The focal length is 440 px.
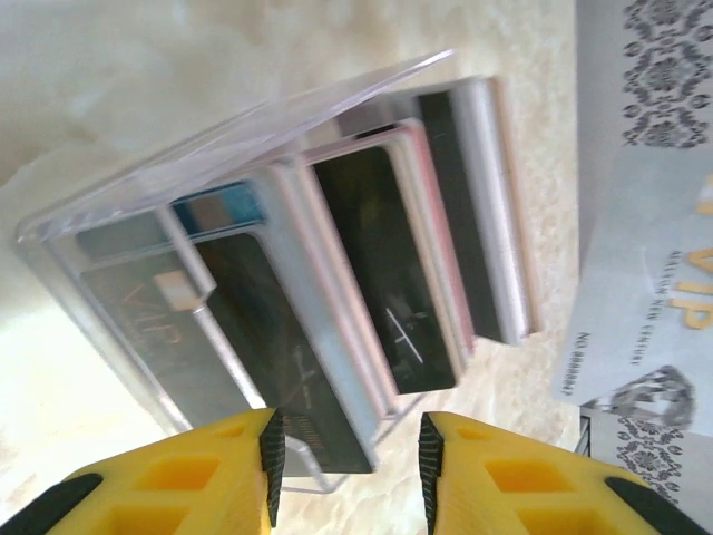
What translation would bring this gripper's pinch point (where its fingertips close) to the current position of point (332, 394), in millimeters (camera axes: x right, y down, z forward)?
(-5, -2, 20)

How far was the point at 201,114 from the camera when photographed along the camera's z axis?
5.55 inches

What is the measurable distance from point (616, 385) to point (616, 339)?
0.017 meters

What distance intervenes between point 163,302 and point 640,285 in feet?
0.431

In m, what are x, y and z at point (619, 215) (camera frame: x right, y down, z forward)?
(0.075, -0.015, 0.121)

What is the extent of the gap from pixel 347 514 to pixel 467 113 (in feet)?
0.636

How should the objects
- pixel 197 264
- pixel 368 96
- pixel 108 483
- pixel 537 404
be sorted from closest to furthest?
1. pixel 108 483
2. pixel 197 264
3. pixel 368 96
4. pixel 537 404

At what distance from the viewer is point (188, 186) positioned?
9.2 cm

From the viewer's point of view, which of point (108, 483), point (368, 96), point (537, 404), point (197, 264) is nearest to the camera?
point (108, 483)

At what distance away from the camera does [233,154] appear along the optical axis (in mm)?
101

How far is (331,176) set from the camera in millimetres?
110

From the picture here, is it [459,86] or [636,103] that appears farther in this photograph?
[636,103]

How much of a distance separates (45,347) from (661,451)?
68.9 centimetres

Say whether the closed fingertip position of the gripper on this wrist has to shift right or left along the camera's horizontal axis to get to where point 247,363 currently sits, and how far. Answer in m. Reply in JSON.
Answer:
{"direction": "left", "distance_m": 0.027}

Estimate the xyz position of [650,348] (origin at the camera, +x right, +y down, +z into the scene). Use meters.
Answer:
(0.091, 0.023, 0.132)

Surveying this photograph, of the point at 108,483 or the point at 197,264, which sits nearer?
the point at 108,483

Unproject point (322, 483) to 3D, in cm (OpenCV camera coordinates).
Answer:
(-0.8, 6.4, 13.1)

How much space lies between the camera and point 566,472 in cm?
6.5

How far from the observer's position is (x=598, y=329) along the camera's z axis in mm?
135

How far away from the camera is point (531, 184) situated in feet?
1.214

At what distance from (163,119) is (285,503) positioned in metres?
0.155

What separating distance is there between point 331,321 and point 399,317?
2.7 cm

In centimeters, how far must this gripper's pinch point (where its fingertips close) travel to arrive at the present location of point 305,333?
2.5

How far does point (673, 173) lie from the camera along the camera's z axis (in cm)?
11.3

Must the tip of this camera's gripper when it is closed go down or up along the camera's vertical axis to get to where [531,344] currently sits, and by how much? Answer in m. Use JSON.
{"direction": "down", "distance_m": 0.034}

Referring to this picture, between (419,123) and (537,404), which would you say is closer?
(419,123)

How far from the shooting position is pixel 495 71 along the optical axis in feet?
0.989
